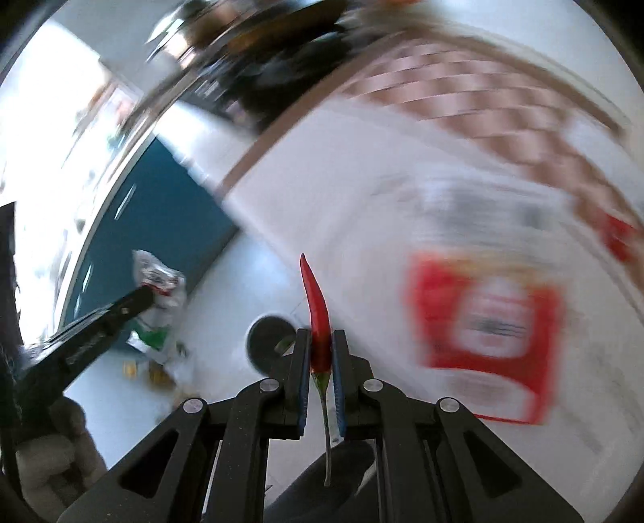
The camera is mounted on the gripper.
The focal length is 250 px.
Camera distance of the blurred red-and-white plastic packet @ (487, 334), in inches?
Roughly 5.9 inches from the viewpoint.
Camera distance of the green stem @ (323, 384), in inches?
Roughly 4.6 inches from the viewpoint.
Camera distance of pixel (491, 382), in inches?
Roughly 5.5 inches from the viewpoint.
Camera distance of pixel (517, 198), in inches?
Roughly 6.4 inches from the viewpoint.
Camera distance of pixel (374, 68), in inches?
Roughly 11.1 inches from the viewpoint.
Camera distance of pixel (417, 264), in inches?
Roughly 7.4 inches from the viewpoint.
